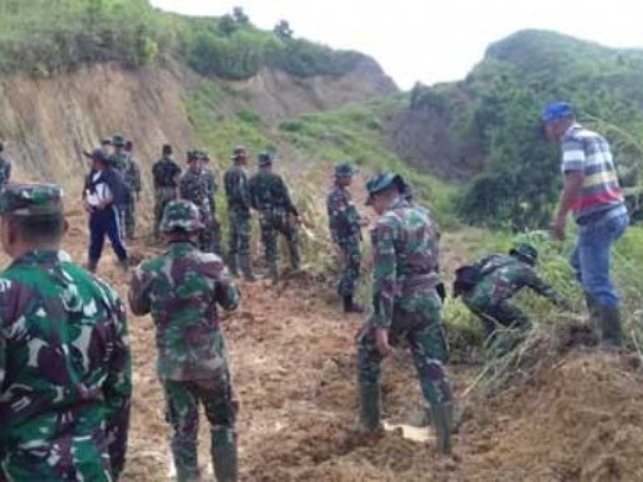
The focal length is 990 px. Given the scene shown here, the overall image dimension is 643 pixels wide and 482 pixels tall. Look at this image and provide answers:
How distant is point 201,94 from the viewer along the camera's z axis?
37294mm

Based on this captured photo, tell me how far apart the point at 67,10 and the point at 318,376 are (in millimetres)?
20946

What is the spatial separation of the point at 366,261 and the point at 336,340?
91.6 inches

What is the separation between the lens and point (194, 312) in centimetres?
543

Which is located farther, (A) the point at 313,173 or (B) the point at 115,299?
(A) the point at 313,173

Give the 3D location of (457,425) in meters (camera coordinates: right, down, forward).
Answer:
(0.93, 1.26, 6.79)

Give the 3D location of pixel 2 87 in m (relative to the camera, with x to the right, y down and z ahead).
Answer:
(-7.70, -3.69, 23.68)

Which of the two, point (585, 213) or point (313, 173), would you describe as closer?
point (585, 213)

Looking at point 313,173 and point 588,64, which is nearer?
point 313,173

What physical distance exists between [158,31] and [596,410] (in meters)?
26.2

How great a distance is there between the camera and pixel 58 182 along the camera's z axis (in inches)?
925

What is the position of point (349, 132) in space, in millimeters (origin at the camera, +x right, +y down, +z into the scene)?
(1265, -4858, 44423)

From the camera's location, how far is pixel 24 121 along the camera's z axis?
23.7m

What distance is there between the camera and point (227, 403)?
18.1ft

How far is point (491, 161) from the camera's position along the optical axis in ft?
99.1

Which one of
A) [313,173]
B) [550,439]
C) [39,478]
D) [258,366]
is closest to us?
[39,478]

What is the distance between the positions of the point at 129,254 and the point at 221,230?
1.72m

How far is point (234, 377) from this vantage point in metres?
8.42

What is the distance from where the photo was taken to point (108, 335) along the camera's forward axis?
11.3 ft

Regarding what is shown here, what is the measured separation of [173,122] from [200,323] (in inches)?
972

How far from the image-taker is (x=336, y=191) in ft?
37.5

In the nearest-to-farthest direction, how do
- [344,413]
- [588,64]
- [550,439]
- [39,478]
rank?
[39,478], [550,439], [344,413], [588,64]

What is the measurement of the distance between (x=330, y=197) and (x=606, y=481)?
22.0ft
